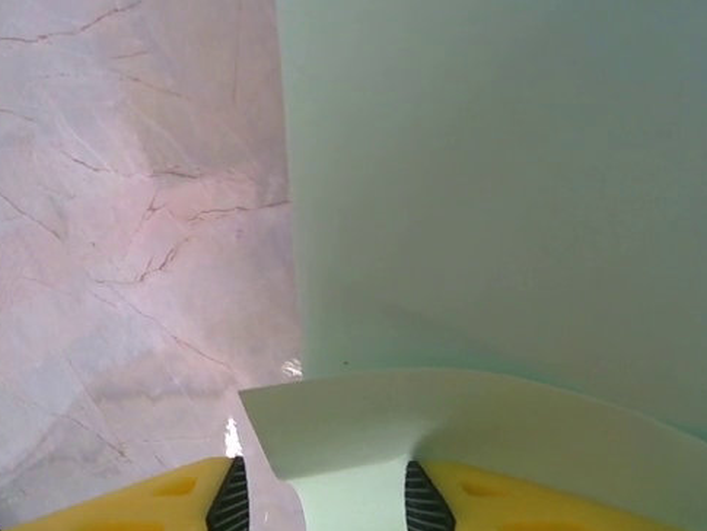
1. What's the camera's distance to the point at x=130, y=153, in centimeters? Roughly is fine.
approximately 10 centimeters
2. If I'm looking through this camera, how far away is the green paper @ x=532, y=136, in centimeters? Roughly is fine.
approximately 6 centimeters
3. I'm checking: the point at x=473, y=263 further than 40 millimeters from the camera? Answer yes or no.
yes
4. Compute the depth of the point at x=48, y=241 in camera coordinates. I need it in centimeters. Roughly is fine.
approximately 13 centimeters
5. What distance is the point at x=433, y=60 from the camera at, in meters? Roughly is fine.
approximately 0.06 meters
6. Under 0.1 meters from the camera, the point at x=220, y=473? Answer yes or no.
yes
